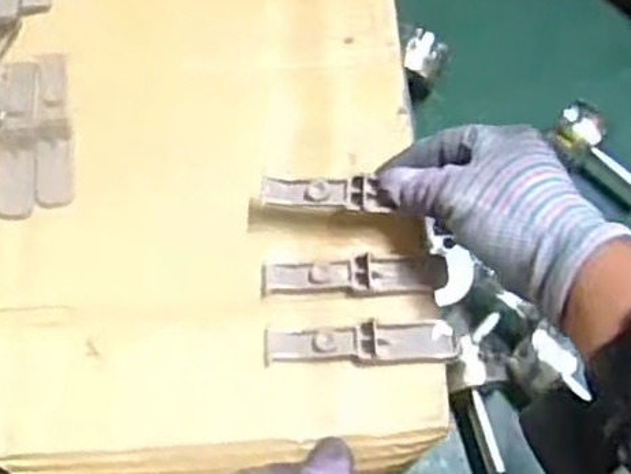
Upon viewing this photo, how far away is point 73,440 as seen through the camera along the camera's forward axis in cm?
43.1

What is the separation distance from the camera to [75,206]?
0.48 metres

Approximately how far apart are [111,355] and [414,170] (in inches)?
7.36

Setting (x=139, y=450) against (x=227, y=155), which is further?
(x=227, y=155)

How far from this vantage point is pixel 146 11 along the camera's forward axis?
53.9cm

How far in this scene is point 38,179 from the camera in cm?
48.1

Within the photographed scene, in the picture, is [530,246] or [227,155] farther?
[227,155]

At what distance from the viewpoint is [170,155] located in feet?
1.64

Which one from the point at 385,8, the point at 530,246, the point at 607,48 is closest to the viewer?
the point at 530,246

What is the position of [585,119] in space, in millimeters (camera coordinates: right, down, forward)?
(246, -108, 770)

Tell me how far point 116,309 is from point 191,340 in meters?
0.04

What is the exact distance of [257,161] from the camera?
0.50m

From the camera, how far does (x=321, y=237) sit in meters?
0.48

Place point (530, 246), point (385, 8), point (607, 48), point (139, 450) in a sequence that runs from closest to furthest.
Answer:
point (530, 246)
point (139, 450)
point (385, 8)
point (607, 48)

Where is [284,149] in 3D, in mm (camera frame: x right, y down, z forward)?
(-18, -53, 503)

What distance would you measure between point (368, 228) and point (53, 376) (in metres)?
0.19

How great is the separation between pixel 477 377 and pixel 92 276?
35.4 cm

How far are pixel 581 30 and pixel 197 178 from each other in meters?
0.57

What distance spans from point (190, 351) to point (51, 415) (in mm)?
77

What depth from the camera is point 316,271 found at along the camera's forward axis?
461mm

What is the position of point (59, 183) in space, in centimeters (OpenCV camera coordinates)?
(-14.8, -3.1, 48.3)

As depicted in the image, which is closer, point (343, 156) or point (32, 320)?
point (32, 320)

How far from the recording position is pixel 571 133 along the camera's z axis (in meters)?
0.77
